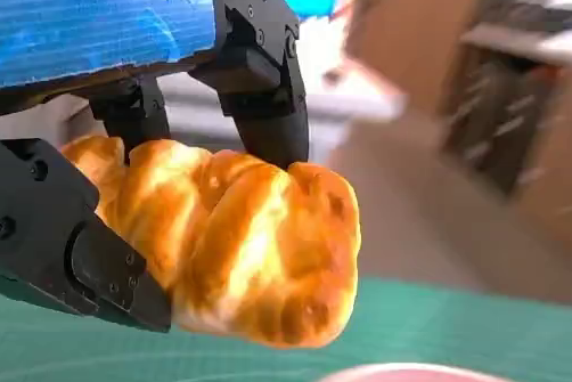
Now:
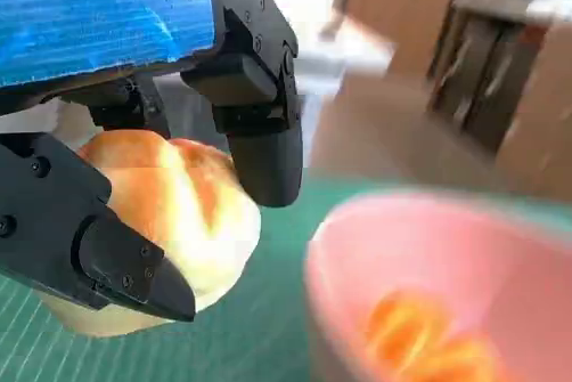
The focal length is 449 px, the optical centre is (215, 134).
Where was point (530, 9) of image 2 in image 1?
[543, 46]
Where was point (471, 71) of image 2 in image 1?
[484, 109]
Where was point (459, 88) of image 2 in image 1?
[472, 126]
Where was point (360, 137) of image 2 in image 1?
[370, 177]
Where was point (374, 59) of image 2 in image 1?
[383, 107]
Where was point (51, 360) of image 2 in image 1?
out of view
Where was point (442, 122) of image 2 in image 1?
[456, 164]
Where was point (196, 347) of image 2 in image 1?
out of view
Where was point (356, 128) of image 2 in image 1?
[365, 167]
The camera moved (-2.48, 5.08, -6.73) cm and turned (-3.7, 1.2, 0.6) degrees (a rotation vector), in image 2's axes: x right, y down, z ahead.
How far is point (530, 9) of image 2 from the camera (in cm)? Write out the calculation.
Match in image 1: (543, 46)
Lens distortion: small
With the camera's turn undone = (543, 46) rotated by (3.7, -1.2, -0.6) degrees = (532, 14)
Shift in y = 14 - 9 = 5 px, too small to triangulate
Estimated depth ≈ 236.0 cm
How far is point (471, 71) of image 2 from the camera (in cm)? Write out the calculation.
Match in image 1: (484, 109)
Lens distortion: small
With the camera's turn undone = (484, 109) rotated by (3.7, -1.2, -0.6) degrees = (472, 77)
Shift in y = 77 - 71 = 6 px, too small to triangulate
Estimated depth ≈ 280.9 cm
